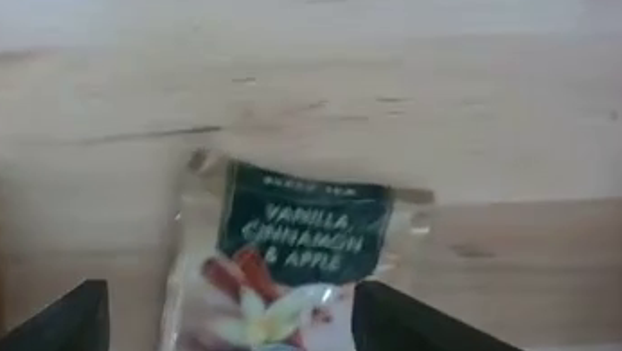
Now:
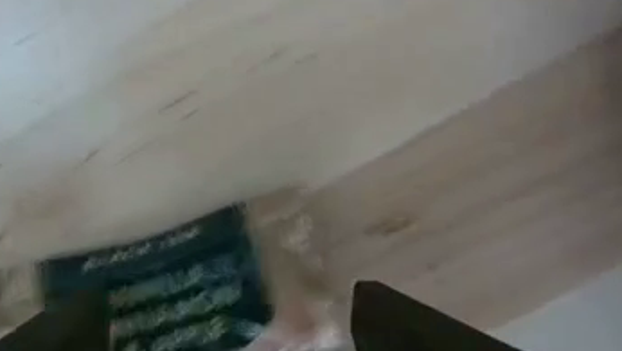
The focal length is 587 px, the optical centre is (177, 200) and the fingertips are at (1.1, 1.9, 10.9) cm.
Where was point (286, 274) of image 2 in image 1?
[397, 250]
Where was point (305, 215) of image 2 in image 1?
[427, 217]
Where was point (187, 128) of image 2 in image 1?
[388, 121]
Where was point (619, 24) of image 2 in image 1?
out of view
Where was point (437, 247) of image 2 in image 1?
[489, 280]
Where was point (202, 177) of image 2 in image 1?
[381, 157]
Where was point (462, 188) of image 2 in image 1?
[525, 250]
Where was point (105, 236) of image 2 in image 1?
[291, 165]
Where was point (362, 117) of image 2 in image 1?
[494, 172]
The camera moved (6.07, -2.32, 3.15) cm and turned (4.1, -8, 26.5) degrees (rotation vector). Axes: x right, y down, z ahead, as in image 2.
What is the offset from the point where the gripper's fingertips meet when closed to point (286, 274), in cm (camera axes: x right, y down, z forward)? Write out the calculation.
Match in image 1: (397, 250)
Lens distortion: small
Without the rotation = (397, 250) rotated by (-4.1, 8, -26.5) degrees = (503, 165)
Parallax in x = 503 - 286 = 217 px
Pixels from centre = 503 - 177 = 326 px
Depth = (focal length · move right - pixels from centre · move ahead) / parallax = (587 · 6.07 - 326 · 3.15) / 217 = (3563.09 - 1026.9) / 217 = 2536.19 / 217 = 11.7 cm
Right of the camera = (x - centre x) · depth / focal length = (286 - 177) · 11.7 / 587 = 2.2 cm
Down from the camera = (y - centre y) · depth / focal length = (274 - 200) · 11.7 / 587 = 1.5 cm
Offset = (right, down, depth) - fingertips = (2.2, 1.5, 11.7) - (1.1, 1.9, 10.9) = (1.1, -0.4, 0.8) cm
Between the fingers? maybe
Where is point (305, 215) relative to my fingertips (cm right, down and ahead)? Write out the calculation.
Match in image 1: (427, 217)
Lens distortion: small
Without the rotation = (427, 217) rotated by (-4.1, 8, -26.5) degrees = (516, 119)
Parallax in x = 516 - 305 = 211 px
Pixels from centre = 516 - 177 = 339 px
Depth = (focal length · move right - pixels from centre · move ahead) / parallax = (587 · 6.07 - 339 · 3.15) / 211 = (3563.09 - 1067.85) / 211 = 2495.24 / 211 = 11.8 cm
Right of the camera = (x - centre x) · depth / focal length = (305 - 177) · 11.8 / 587 = 2.6 cm
Down from the camera = (y - centre y) · depth / focal length = (215 - 200) · 11.8 / 587 = 0.3 cm
Offset = (right, down, depth) - fingertips = (2.6, 0.3, 11.8) - (1.1, 1.9, 10.9) = (1.5, -1.6, 0.9) cm
Between the fingers? maybe
